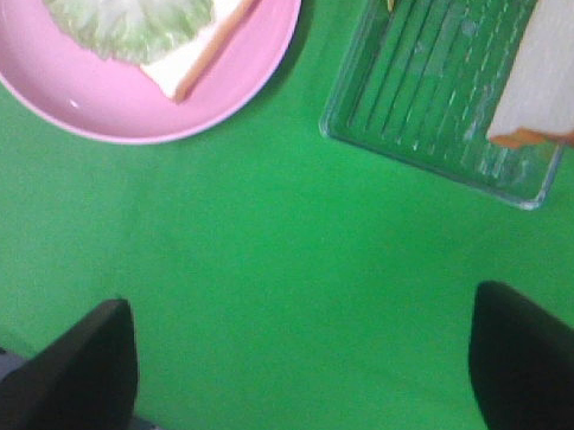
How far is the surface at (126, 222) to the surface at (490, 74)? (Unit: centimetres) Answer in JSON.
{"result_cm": 25.4}

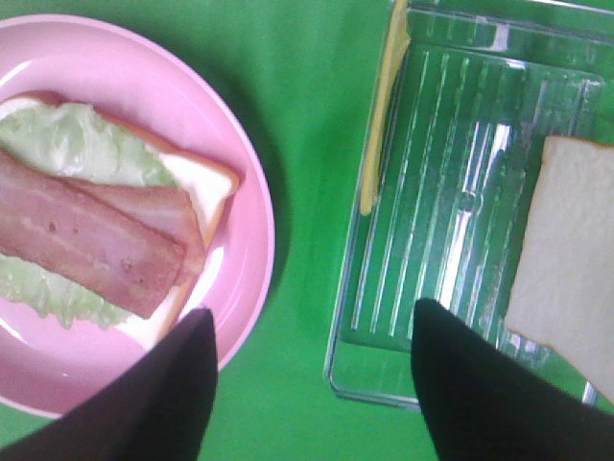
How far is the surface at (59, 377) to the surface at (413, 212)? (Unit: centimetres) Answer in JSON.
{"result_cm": 22.4}

